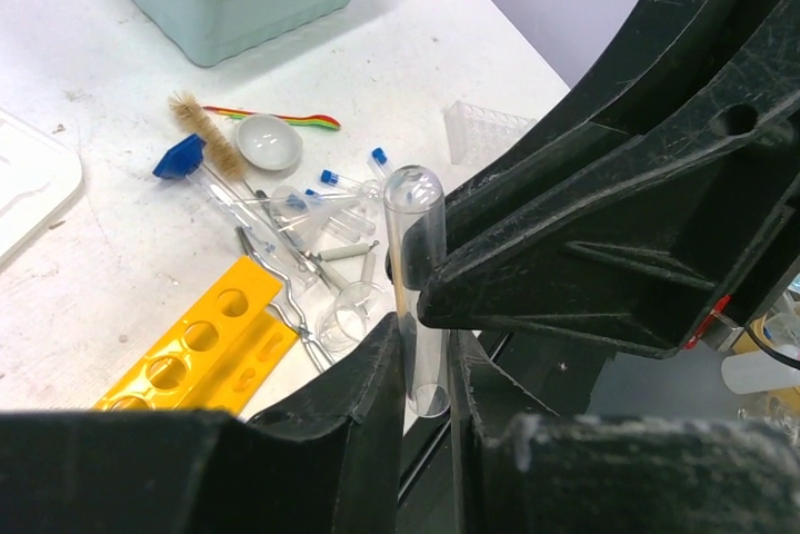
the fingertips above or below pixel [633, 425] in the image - above
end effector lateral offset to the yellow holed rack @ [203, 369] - 0.16 m left
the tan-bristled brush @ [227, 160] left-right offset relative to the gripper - 0.21 m left
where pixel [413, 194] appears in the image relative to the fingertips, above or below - above
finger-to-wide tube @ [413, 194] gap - 0.06 m
